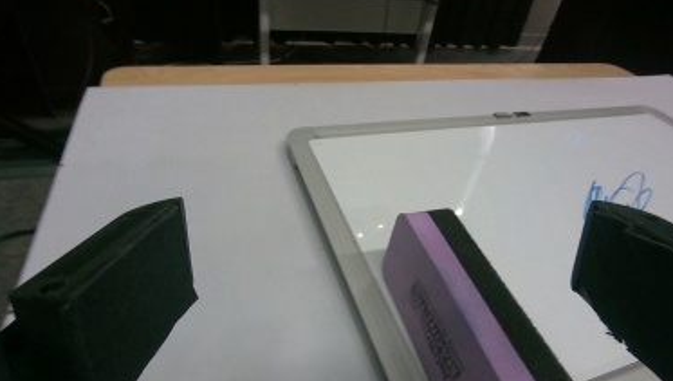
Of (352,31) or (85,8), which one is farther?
(352,31)

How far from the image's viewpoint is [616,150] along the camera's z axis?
1.233 ft

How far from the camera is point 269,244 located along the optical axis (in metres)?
0.24

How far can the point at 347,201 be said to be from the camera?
0.27 metres

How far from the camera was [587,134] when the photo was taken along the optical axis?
395mm

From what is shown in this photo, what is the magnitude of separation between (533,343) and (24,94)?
57.64 inches

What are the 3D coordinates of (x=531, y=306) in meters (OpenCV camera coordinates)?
(0.113, 0.067, 0.222)

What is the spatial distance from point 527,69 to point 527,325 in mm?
548

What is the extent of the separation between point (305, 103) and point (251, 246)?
0.19 m

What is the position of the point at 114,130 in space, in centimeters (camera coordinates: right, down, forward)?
(-18.0, -4.8, 32.1)

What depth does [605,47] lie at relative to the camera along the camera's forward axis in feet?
3.37

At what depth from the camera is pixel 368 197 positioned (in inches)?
11.02

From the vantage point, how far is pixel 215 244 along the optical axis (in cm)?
23.7

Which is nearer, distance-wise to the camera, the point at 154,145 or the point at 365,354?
the point at 365,354

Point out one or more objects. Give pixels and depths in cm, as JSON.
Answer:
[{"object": "eraser", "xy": [477, 315], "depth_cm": 14.9}]

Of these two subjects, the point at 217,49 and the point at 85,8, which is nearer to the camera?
the point at 85,8

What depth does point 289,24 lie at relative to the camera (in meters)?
1.66

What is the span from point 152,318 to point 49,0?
1.42 meters
